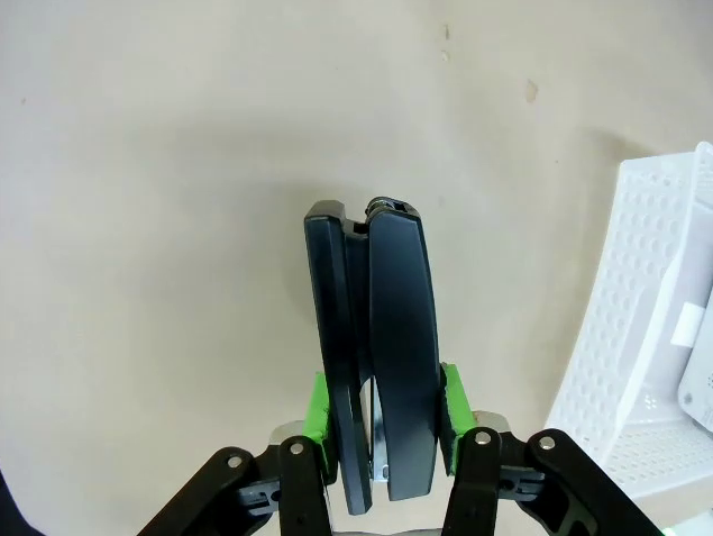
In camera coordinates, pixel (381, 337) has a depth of 11.7 cm.
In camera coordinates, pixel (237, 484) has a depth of 8.8 cm.
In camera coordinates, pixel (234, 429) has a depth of 21.8 cm.
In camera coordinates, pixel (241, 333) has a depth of 20.5 cm.
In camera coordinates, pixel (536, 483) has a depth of 8.8 cm.
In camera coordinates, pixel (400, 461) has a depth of 13.0 cm.
